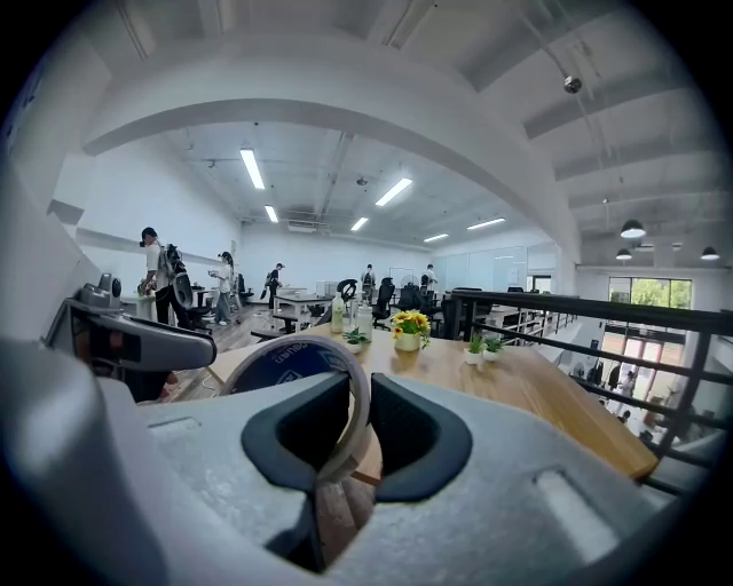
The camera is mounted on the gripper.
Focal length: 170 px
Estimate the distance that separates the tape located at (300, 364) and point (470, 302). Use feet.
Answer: About 4.4 ft
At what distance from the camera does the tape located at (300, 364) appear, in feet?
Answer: About 0.4 ft
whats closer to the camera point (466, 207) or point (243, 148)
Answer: Point (243, 148)
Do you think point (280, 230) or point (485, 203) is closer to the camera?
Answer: Point (485, 203)
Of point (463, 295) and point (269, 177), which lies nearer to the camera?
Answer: Point (463, 295)
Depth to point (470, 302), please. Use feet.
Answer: About 3.8 ft
